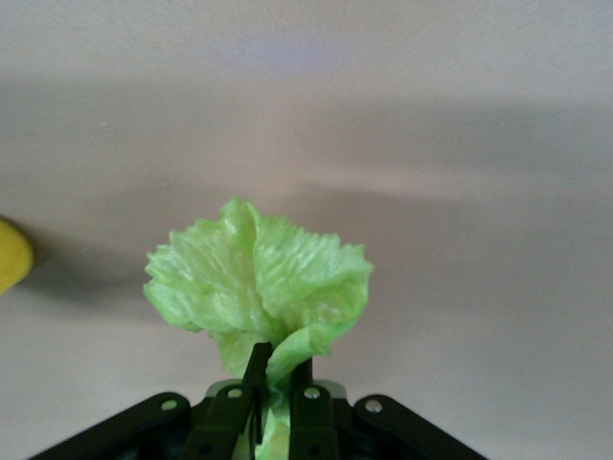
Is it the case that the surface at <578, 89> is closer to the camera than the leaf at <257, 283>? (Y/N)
N
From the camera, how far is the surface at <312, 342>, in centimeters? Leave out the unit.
13.9
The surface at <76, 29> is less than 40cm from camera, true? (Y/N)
Y
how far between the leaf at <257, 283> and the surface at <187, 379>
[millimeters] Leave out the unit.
150
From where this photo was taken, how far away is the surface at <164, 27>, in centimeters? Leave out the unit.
16.6
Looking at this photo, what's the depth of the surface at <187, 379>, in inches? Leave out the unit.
10.2
